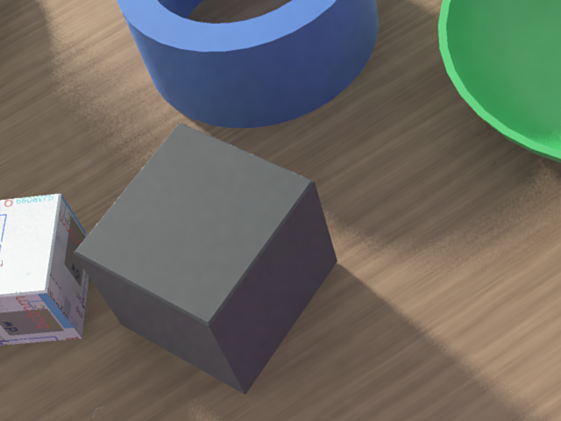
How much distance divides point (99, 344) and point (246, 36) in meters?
0.13

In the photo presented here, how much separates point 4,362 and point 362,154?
16.0 cm

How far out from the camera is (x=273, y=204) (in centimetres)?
35.9

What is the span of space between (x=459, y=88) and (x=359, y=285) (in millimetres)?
81

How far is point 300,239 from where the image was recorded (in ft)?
1.21

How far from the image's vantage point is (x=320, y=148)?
43.7cm

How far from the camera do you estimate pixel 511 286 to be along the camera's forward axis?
386mm

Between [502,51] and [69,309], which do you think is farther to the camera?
[502,51]

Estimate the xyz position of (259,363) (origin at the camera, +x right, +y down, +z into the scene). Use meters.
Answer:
(-0.007, 0.054, 0.382)

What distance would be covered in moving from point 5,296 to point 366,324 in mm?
129

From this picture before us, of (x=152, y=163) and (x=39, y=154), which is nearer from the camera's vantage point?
(x=152, y=163)

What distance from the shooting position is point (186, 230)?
1.181ft

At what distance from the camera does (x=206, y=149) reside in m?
0.38

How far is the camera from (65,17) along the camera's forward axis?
1.667ft

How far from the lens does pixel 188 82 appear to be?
433mm

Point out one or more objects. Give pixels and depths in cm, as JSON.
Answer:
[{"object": "box", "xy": [211, 254], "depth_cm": 35.3}]

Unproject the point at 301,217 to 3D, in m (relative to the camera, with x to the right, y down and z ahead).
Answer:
(0.007, 0.002, 0.364)

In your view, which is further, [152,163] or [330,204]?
[330,204]
